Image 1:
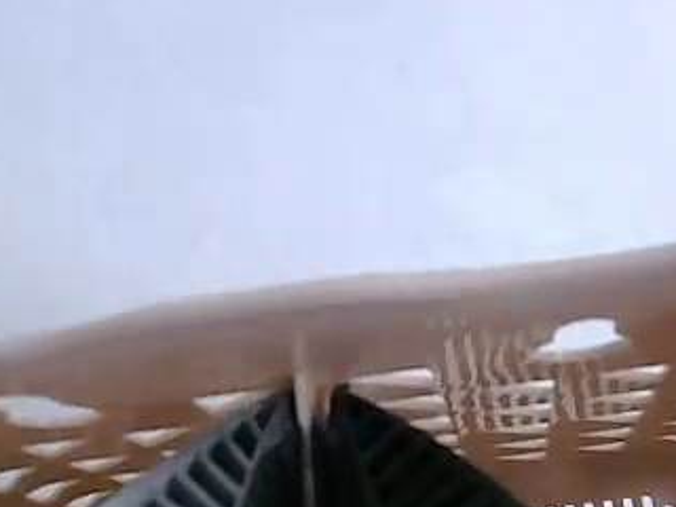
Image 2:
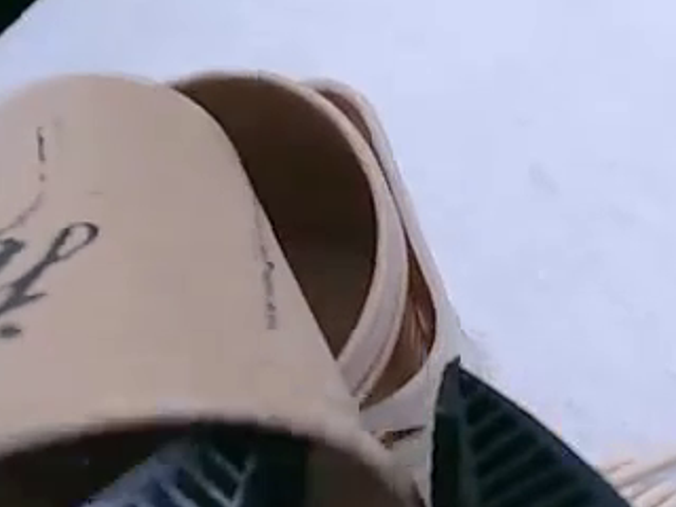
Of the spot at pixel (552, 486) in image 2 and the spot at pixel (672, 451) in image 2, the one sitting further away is the spot at pixel (672, 451) in image 2.
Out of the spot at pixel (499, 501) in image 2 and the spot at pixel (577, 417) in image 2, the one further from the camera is the spot at pixel (577, 417) in image 2.
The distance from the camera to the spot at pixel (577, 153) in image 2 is 35.2cm.
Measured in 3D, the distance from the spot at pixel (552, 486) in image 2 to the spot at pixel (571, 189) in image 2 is 25.6cm.
